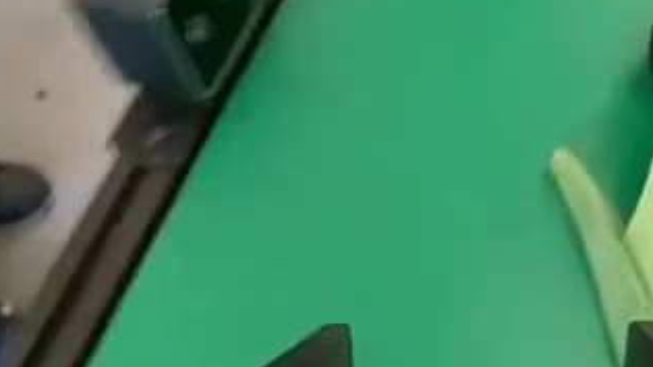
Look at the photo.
Query: What's the distance from my viewpoint to pixel (52, 347)? [inches]
Result: 7.9 inches.
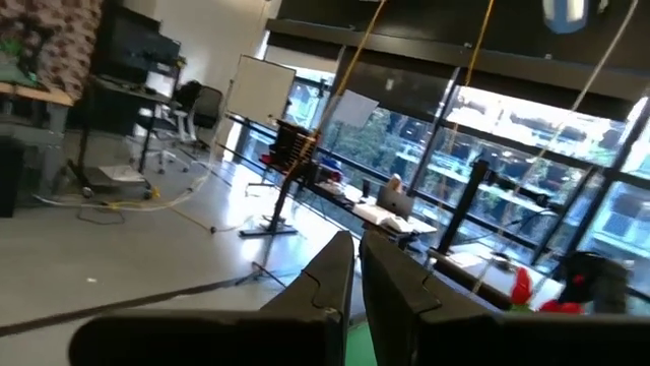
Query: What's the distance from my viewpoint to pixel (199, 296)? [inches]
Result: 81.3 inches.
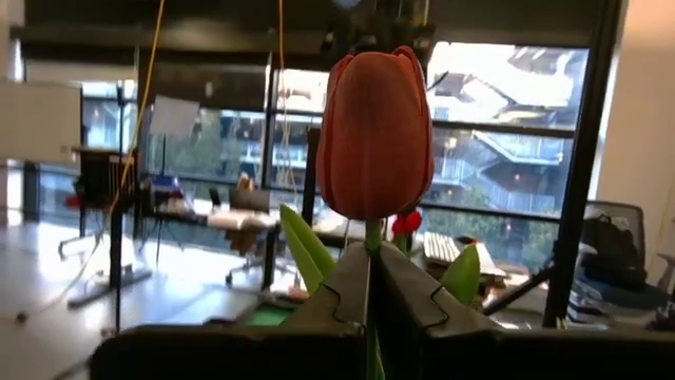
Query: What's the distance from my viewpoint to pixel (248, 21)? [inches]
Result: 132.5 inches.
